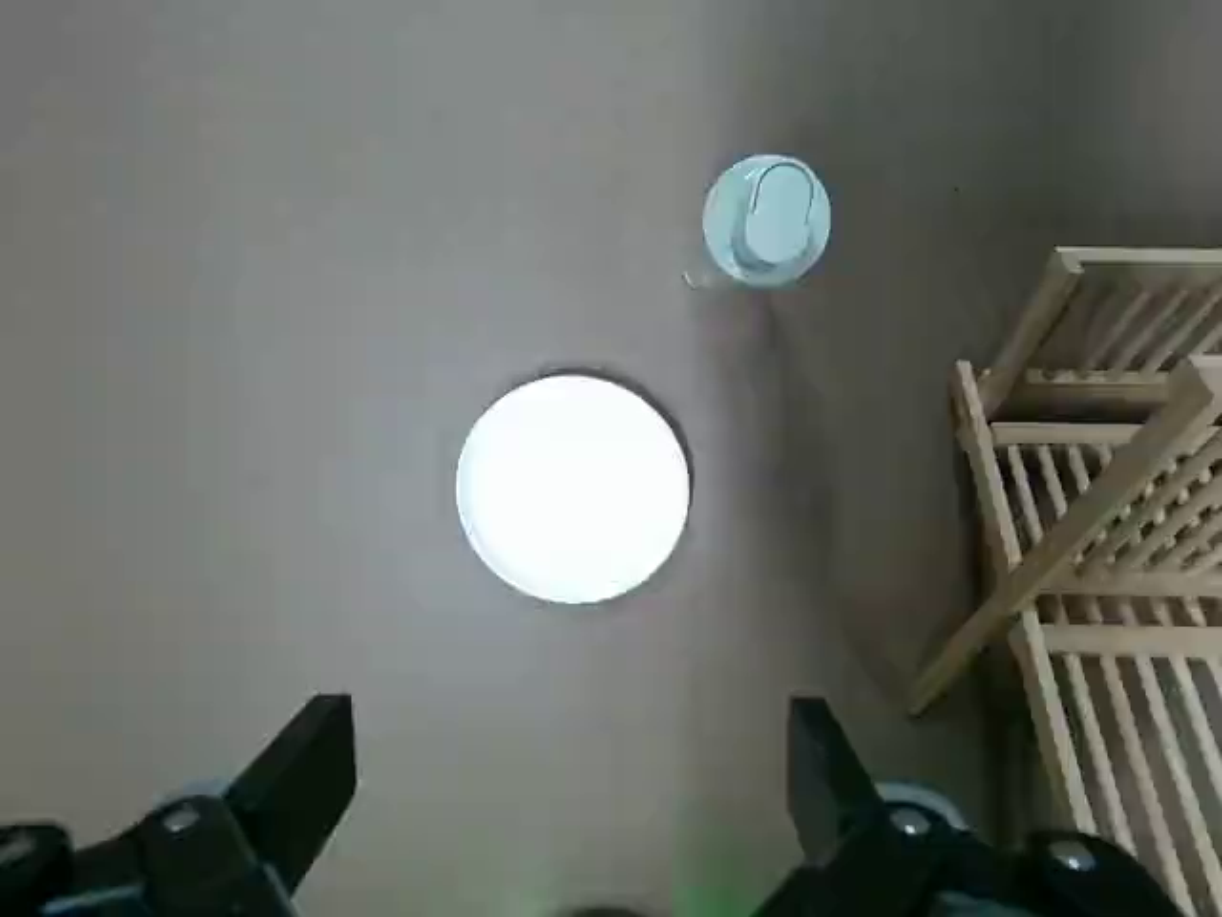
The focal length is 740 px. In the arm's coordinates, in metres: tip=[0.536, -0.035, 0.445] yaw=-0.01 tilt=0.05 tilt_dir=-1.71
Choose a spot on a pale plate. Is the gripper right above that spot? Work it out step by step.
Pale plate: pixel (577, 486)
Going straight down, the gripper lands at: (617, 433)
Error right in the picture ≈ -0.033 m
Error up in the picture ≈ -0.043 m
Picture right, in the arm's axes = (cos(yaw), sin(yaw)) = (cos(-0.01), sin(-0.01)) = (1.000, -0.010)
Picture up, in the arm's axes = (-sin(yaw), cos(yaw)) = (0.010, 1.000)
Move = error right × picture right + error up × picture up = -0.033 × (1.000, -0.010) + (-0.043) × (0.010, 1.000) = (-0.033, -0.043) m
Goal = tip + move = (0.536, -0.035) + (-0.033, -0.043) = (0.503, -0.078) m
Distance to move = √((-0.033)² + (-0.043)²) = 0.054 m
Lined up (within 0.02 m)? 0.054 ≥ 0.02, so no
